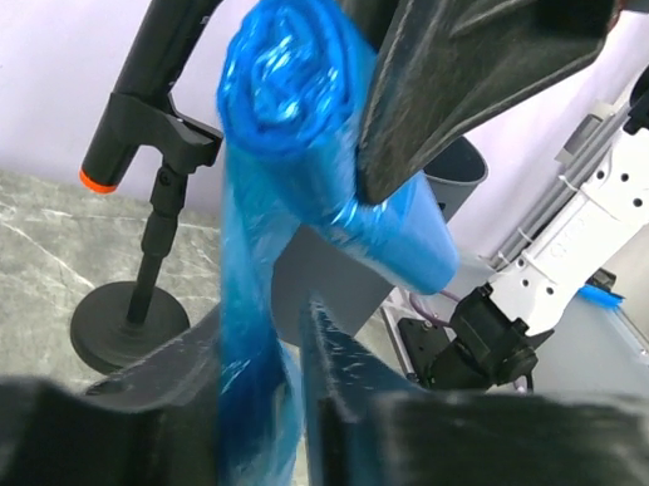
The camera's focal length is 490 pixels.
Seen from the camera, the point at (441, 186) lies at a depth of 0.407 meters.
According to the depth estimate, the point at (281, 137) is 0.071 meters from the camera.
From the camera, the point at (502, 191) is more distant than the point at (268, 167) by 0.734 meters.
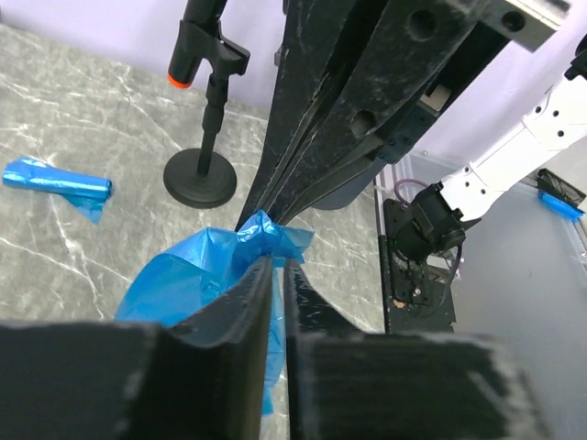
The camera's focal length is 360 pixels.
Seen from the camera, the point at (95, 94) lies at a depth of 0.581 meters.
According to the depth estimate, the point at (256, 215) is 0.138 meters from the camera.
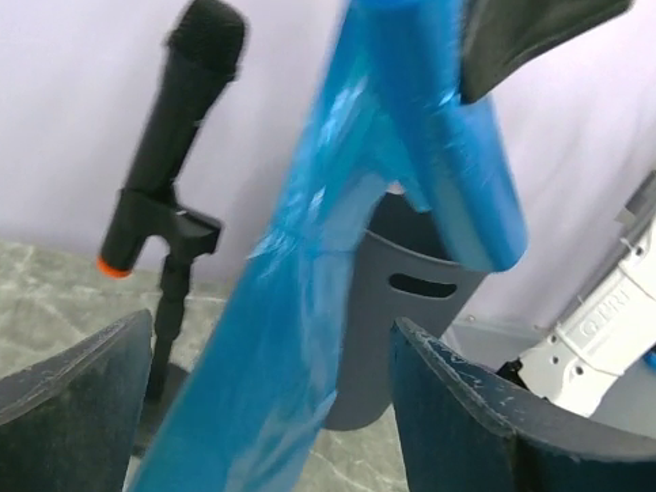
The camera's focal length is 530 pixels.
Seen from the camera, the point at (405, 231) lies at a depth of 0.603 meters.
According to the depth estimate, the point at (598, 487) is 0.050 meters from the camera.
